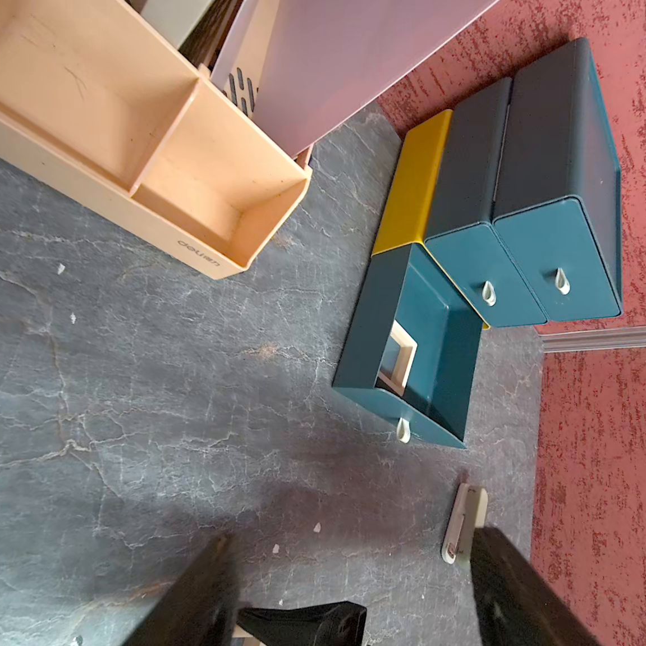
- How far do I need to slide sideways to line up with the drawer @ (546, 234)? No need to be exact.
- Right by 17cm.
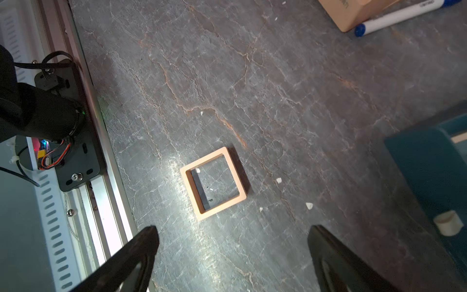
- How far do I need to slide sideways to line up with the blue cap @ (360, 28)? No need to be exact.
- Right by 18cm.
